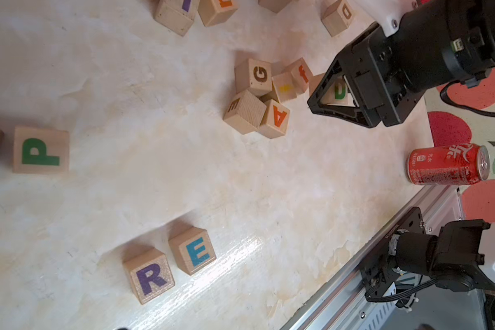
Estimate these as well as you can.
- How far is the red can at <456, 164> from where the picture was taken? Use millimeters. Number only.
= 451
- Can you estimate how wide the red can at <456, 164> actually is? Use millimeters. Number only.
= 60
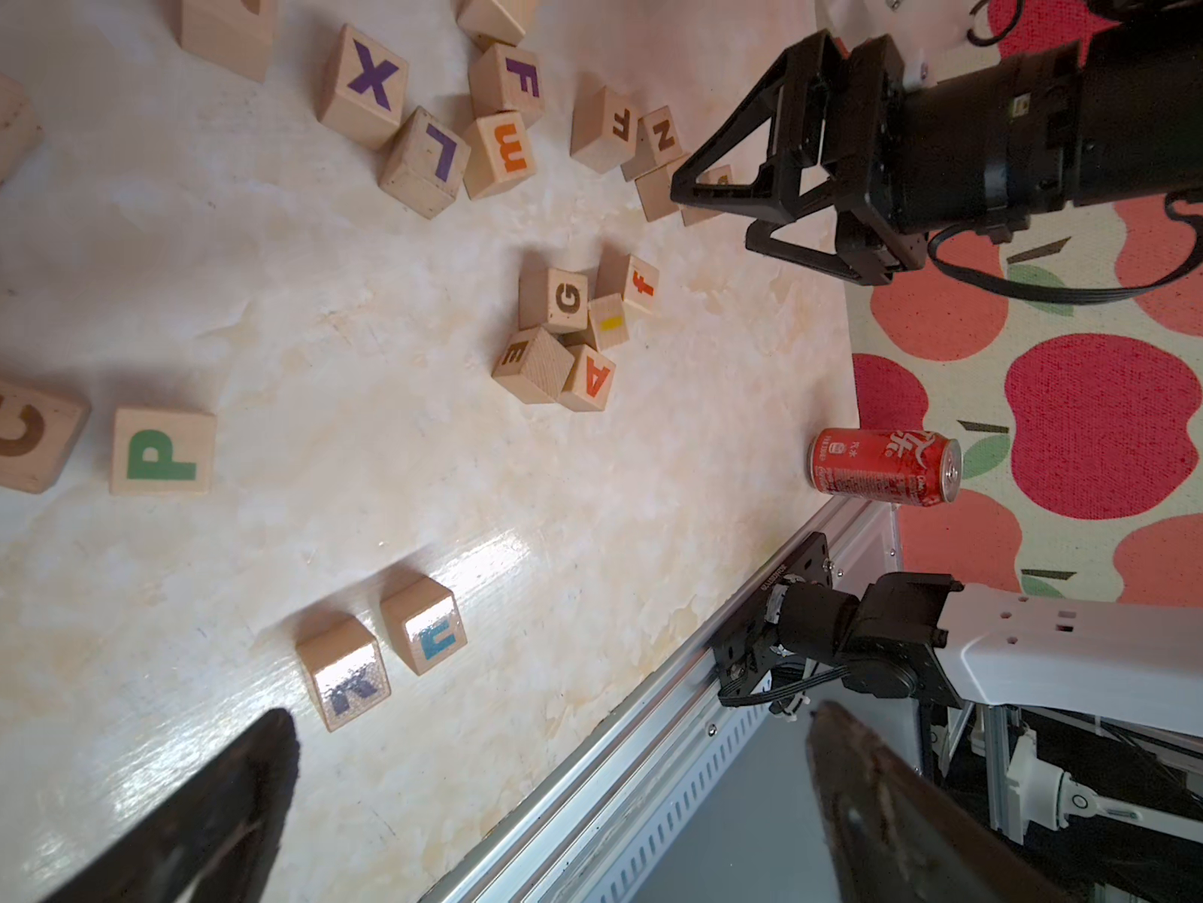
- How far is the red can at <901, 465> from where the picture was taken? Use millimeters. Number only.
= 451
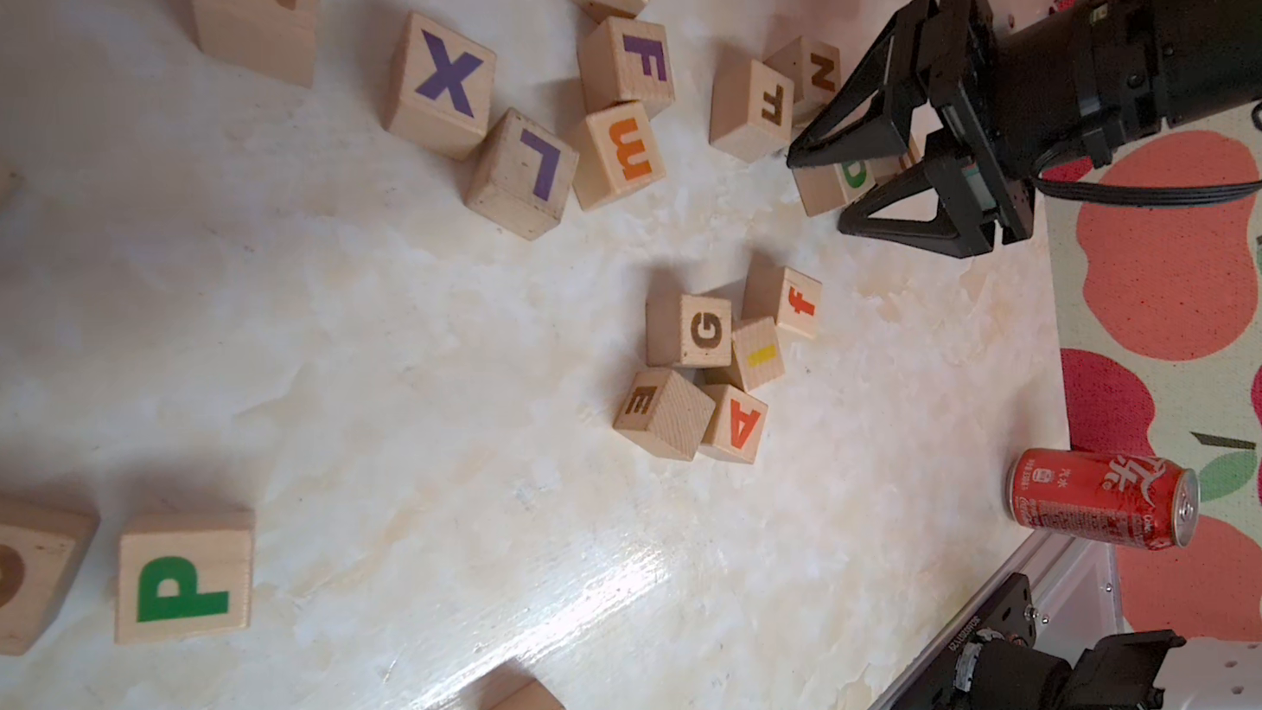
- How far is the red can at <1115, 498> from where the picture was taken? Use millimeters. Number only.
= 427
